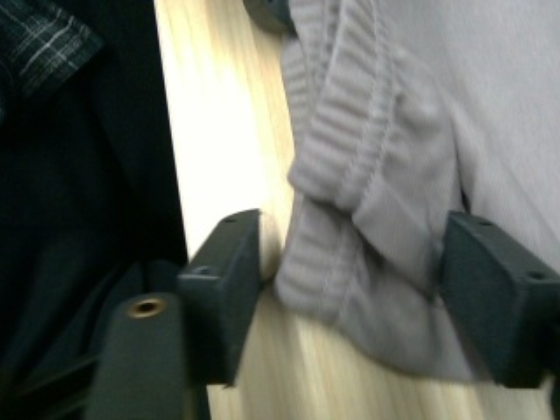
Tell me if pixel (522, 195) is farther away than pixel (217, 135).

no

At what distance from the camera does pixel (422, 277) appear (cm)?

~8.8 centimetres

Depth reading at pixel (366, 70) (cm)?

~8.9 centimetres

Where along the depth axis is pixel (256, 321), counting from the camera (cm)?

~9.5 centimetres

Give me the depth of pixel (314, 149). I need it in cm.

~8.7 centimetres

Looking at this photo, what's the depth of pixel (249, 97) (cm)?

~13.5 centimetres

